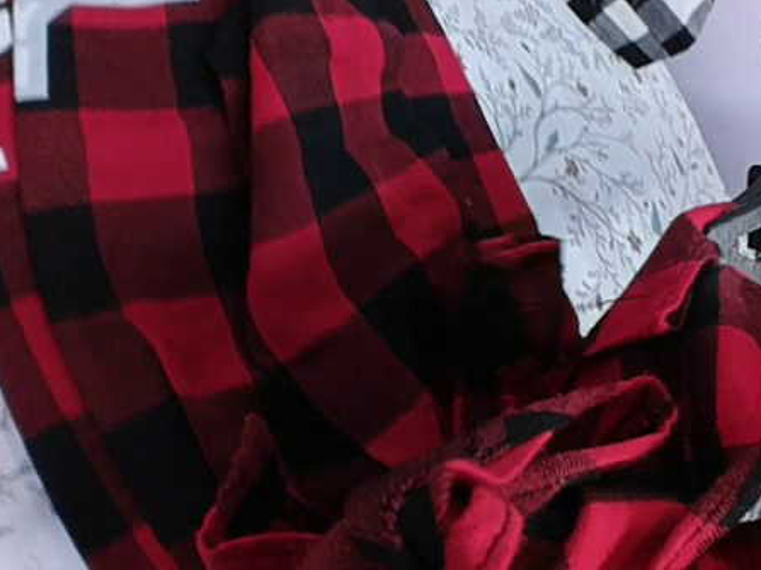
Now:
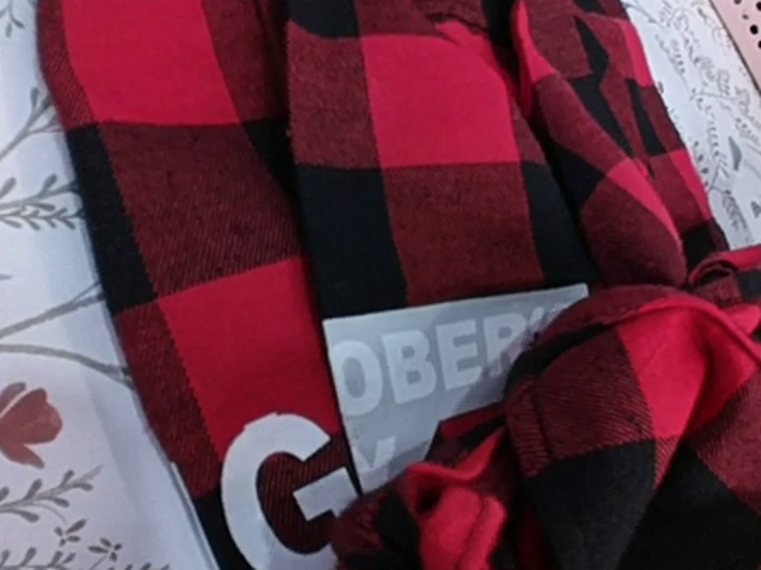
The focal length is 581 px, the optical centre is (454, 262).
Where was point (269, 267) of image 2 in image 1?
out of view
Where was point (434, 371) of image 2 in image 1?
out of view
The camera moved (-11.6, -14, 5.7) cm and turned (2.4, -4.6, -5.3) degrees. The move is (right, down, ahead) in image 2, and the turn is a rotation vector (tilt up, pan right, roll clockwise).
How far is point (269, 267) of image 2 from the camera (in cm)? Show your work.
Same point in image 1: out of view, so can't triangulate
Depth ≈ 11.7 cm
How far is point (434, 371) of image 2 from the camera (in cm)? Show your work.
Same point in image 1: out of view, so can't triangulate
Depth ≈ 13.1 cm
